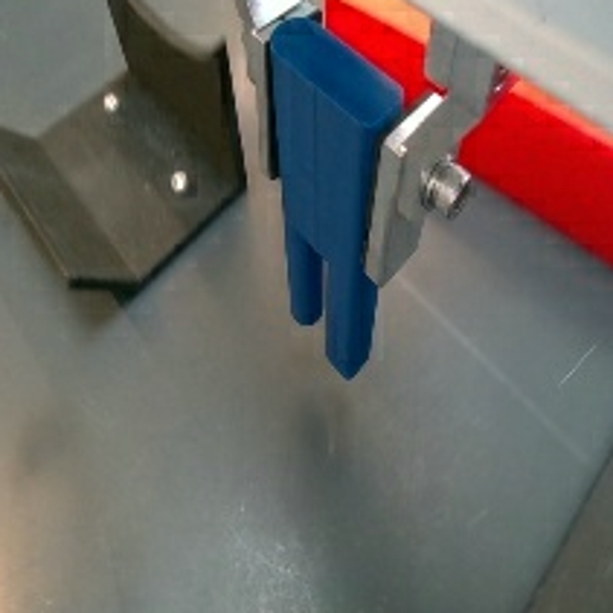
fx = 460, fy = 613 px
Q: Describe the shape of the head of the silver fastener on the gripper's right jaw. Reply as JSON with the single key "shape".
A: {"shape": "cylindrical"}
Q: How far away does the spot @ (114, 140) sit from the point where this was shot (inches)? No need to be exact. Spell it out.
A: Eleven inches
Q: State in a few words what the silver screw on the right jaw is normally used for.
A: fastening parts together
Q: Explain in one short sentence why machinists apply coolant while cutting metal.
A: Coolant carries away heat and reduces friction, which helps the cutting tool last longer.
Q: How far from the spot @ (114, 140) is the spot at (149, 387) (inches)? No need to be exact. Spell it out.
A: Five inches
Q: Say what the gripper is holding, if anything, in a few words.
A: a blue two-pronged piece
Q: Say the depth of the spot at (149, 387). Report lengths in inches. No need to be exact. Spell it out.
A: Nine inches
